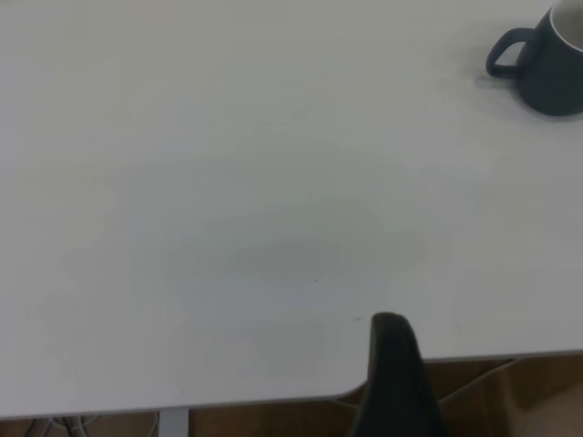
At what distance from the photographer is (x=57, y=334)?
0.469 metres

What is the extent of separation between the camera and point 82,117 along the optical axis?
56.1cm

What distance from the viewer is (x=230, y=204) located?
1.713ft

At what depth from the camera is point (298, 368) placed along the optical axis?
45.9 cm

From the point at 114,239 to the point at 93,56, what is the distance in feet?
0.713

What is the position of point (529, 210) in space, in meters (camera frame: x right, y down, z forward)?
(0.216, -0.013, 0.524)

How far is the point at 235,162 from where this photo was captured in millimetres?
542

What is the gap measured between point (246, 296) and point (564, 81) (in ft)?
1.155

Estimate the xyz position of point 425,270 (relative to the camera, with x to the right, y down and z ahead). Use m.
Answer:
(0.114, 0.041, 0.497)

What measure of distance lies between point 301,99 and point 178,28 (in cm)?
16.3

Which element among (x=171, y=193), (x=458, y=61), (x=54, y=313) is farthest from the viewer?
(x=458, y=61)

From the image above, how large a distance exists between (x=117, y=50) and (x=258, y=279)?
302mm

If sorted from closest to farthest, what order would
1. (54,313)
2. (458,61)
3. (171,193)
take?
(54,313) → (171,193) → (458,61)

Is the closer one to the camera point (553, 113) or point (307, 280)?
point (307, 280)

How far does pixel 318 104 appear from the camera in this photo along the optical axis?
1.881 ft

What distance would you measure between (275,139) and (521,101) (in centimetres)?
25.6

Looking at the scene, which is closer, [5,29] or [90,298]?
[90,298]

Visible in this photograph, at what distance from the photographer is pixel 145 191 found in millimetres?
527

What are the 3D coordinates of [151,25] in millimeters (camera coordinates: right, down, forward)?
(-159, -218, 614)

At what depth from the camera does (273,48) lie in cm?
60.3

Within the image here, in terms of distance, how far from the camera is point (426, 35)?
61.4cm

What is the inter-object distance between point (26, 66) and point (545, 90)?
0.524 m

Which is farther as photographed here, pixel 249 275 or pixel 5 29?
pixel 5 29
